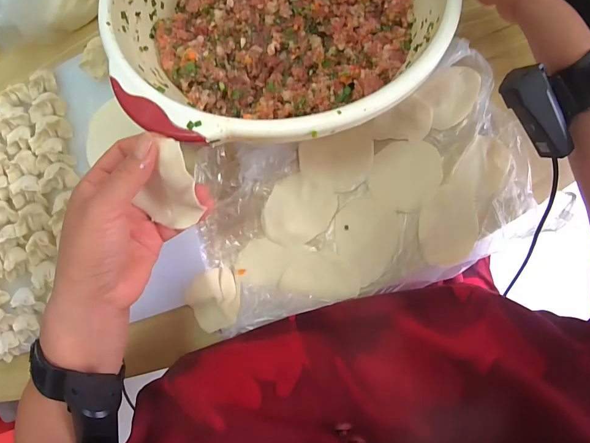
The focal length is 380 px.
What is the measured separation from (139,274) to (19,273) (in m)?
0.21

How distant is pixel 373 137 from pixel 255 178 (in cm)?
11.8

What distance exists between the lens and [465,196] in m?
0.33

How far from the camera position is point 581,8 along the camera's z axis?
0.33m

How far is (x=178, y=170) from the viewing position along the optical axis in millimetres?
227

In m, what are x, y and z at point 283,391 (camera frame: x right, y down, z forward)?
(-0.007, 0.109, 0.223)

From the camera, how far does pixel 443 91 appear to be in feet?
1.11

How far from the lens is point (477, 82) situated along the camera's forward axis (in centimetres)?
33.3

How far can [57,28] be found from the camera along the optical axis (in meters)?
0.35

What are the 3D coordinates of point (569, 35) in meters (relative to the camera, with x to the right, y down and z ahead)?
(0.201, -0.126, 0.194)

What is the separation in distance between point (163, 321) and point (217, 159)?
0.17 metres

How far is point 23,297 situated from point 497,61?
22.76 inches

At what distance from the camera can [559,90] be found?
0.22 metres

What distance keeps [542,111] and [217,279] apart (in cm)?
30.3

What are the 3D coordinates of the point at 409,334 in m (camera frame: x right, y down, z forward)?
(0.075, 0.076, 0.234)

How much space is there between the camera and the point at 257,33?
33.2 centimetres

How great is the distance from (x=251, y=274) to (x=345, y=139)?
154 millimetres

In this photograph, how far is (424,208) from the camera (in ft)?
1.11
